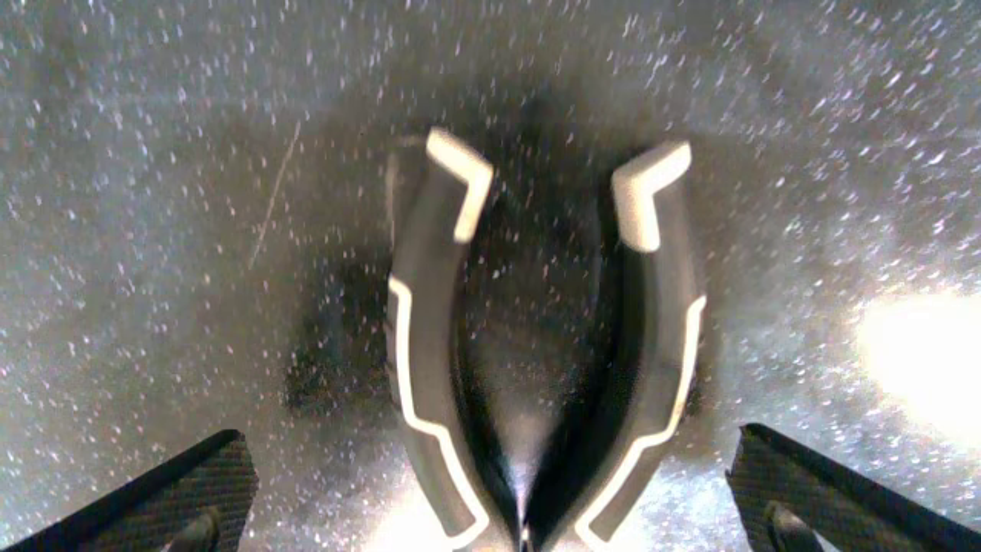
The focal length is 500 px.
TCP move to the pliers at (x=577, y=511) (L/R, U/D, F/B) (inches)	0.8 right, then 0.4 down, then 0.1 back
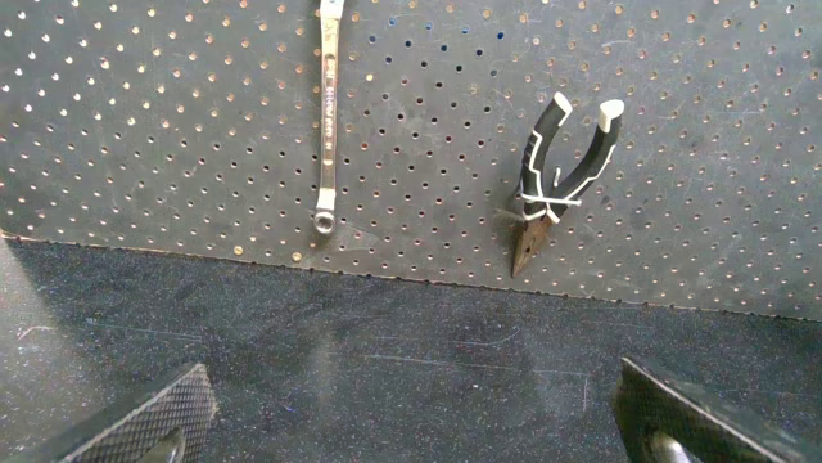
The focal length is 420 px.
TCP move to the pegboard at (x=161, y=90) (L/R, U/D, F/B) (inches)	7.8 left, then 1.2 up, then 9.6 forward
